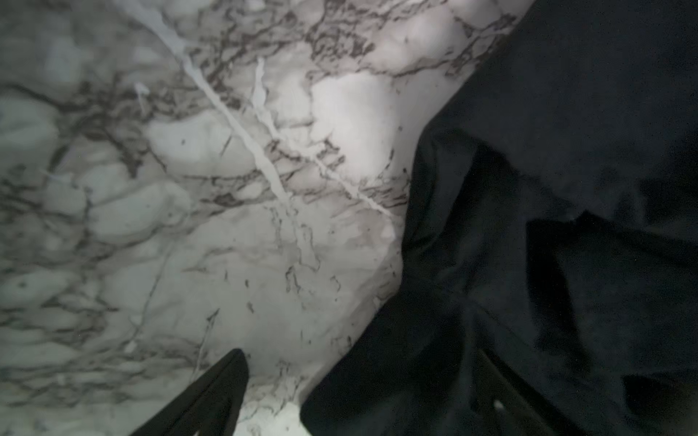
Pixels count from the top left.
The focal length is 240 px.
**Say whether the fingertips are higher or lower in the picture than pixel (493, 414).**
In the picture, the fingertips appear higher than pixel (493, 414).

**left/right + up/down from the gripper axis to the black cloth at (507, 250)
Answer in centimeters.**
It's 6.6 cm right and 2.9 cm up in the gripper's frame.

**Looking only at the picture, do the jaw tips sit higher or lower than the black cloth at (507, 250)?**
In the picture, the jaw tips appear lower than the black cloth at (507, 250).

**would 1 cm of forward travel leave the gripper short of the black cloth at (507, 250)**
Yep.

